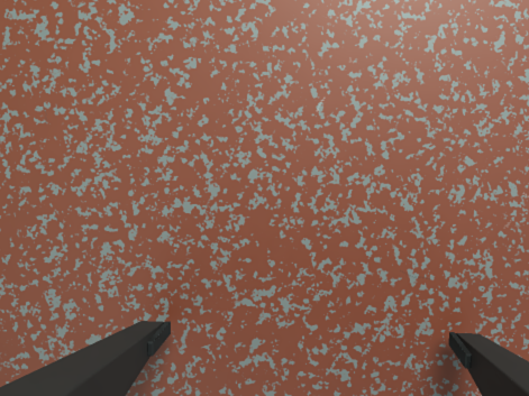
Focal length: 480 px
Along the approach direction, how far is the surface at <39, 76> past the fingertips? Tell me briefly.
About 0.2 in along the axis.
Sideways adjustment for the surface at <420, 324>? Tell me briefly.
Should be 1.4 in right.
need to line up on the surface at <39, 76>, how much each way
Answer in a sentence.
Jog 3.2 in left and 3.1 in up.
